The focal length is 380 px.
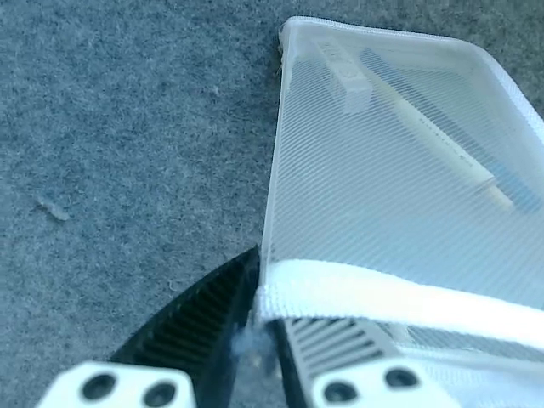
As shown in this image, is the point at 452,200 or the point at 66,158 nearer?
the point at 452,200

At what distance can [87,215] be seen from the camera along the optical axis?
253 millimetres

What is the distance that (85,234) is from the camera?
253 millimetres

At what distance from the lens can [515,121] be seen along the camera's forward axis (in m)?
0.234

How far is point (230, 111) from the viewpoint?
250 mm

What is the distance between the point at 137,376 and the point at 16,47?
267 mm

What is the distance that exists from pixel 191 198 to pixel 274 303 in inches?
6.34

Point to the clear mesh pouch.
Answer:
(374,195)

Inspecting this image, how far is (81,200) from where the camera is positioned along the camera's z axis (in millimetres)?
253

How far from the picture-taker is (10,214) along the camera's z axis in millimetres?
254

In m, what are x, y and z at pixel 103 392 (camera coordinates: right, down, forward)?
(-0.031, 0.034, 0.070)

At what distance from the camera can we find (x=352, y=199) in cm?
20.9

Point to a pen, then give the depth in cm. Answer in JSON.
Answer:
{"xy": [434, 140], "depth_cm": 23.0}

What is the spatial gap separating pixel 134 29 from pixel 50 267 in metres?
0.165

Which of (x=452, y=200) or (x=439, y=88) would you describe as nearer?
(x=452, y=200)

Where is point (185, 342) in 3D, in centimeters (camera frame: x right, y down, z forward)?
(-2.0, 3.2, 8.9)

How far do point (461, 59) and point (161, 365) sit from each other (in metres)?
0.249

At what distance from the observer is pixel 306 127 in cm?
22.6

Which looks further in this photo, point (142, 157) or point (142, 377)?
point (142, 157)
